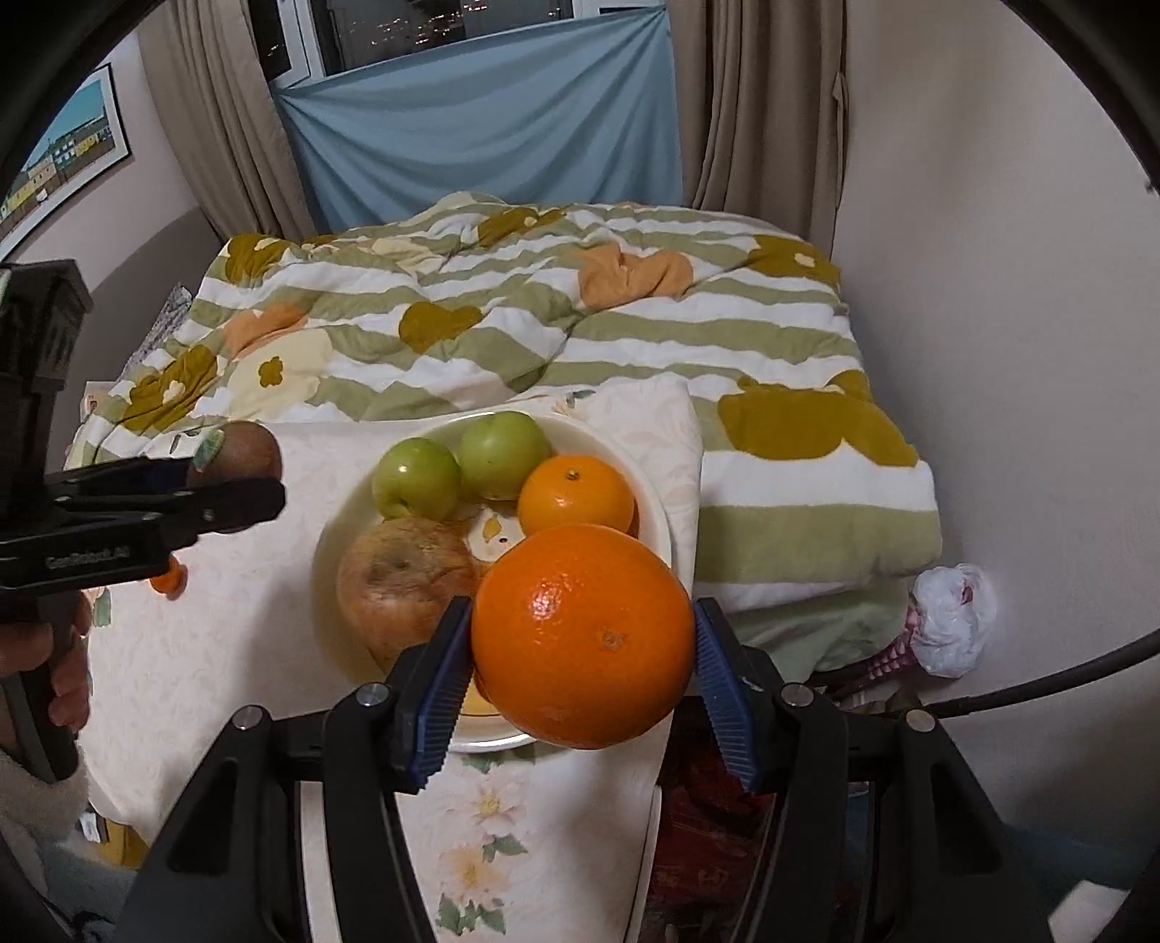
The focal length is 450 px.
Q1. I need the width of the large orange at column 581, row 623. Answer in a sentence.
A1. Edge to edge, the large orange at column 581, row 623 spans 53 mm.

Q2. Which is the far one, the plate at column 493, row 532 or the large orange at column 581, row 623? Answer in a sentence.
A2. In terms of distance to the camera, between the plate at column 493, row 532 and the large orange at column 581, row 623 the larger belongs to the plate.

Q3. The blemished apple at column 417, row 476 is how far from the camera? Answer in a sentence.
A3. The depth of the blemished apple at column 417, row 476 is 232 mm.

